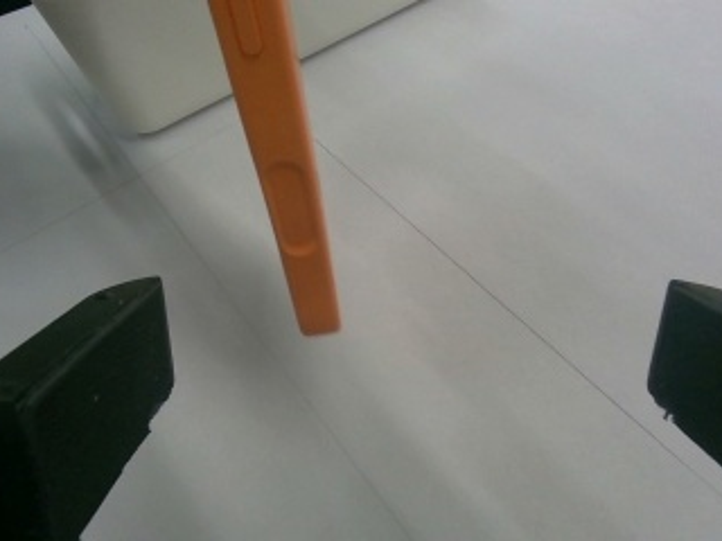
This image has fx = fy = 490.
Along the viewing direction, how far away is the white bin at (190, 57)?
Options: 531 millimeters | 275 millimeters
275 millimeters
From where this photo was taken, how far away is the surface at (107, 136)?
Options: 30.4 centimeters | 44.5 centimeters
30.4 centimeters
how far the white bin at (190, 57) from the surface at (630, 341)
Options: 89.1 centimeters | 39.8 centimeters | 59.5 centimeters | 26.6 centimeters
26.6 centimeters
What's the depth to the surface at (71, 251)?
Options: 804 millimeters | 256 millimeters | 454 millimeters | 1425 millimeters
256 millimeters
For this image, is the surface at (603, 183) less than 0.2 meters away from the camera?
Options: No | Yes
No
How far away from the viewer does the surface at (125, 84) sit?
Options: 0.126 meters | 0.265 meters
0.265 meters
